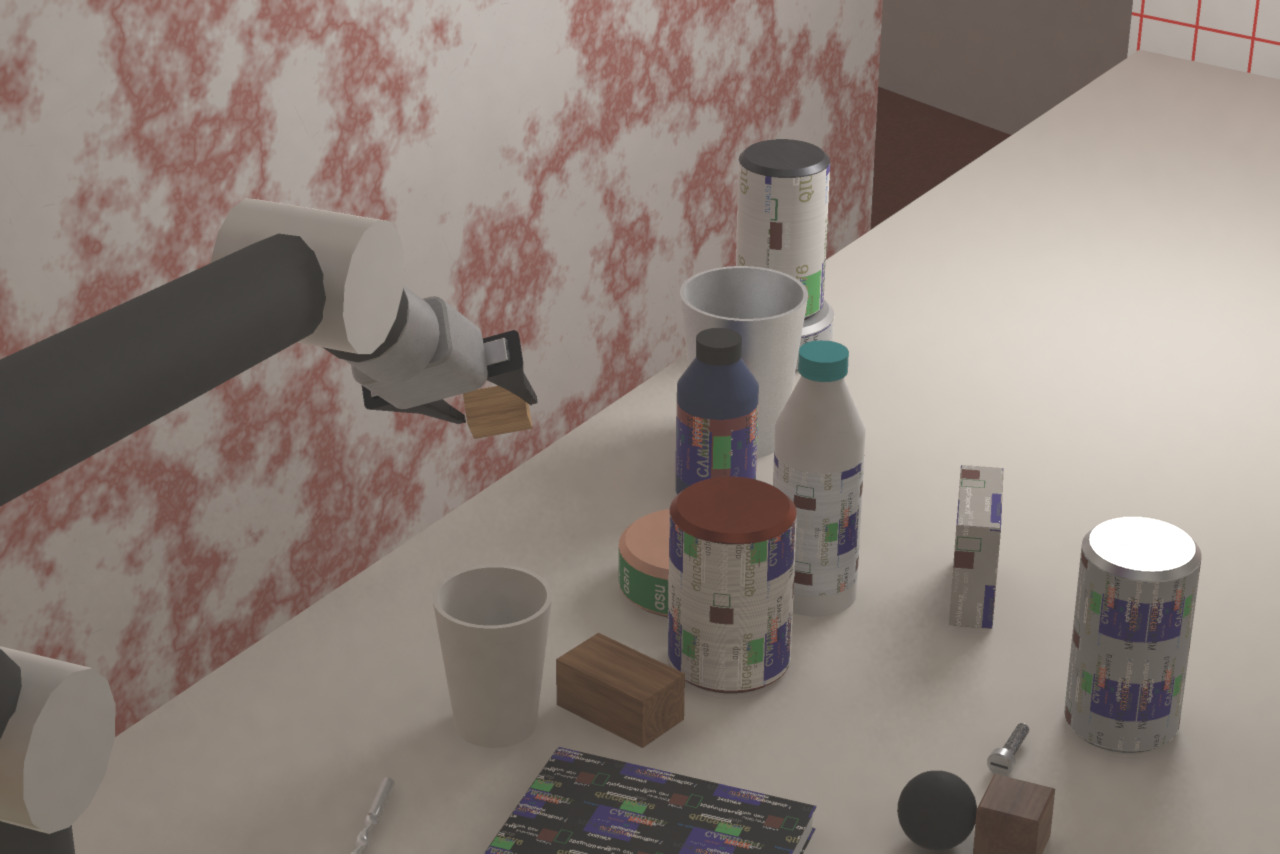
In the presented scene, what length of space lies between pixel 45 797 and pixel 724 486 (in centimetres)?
51.8

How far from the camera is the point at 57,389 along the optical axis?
1068mm

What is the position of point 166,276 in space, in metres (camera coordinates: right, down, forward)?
(-0.344, -0.109, 1.814)

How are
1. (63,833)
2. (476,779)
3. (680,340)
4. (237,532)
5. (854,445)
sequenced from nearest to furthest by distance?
1. (63,833)
2. (476,779)
3. (854,445)
4. (237,532)
5. (680,340)

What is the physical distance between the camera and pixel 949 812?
1322 millimetres

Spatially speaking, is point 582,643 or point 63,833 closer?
point 63,833

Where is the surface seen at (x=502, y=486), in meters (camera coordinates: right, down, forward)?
(-0.093, 0.040, 1.692)

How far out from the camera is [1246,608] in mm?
1562

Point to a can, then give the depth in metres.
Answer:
(785, 212), 1.790 metres

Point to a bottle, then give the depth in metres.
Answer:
(822, 478), 1.505 metres

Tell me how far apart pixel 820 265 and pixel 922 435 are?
0.16 meters

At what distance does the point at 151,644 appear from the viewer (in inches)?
75.37

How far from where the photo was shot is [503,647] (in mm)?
1386

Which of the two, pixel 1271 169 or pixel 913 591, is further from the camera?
pixel 1271 169

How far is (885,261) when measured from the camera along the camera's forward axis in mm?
2019

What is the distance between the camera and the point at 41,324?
67.73 inches

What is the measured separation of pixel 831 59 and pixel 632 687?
4.202 ft

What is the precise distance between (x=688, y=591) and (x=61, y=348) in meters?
0.47

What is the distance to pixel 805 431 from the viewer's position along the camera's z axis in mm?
1496
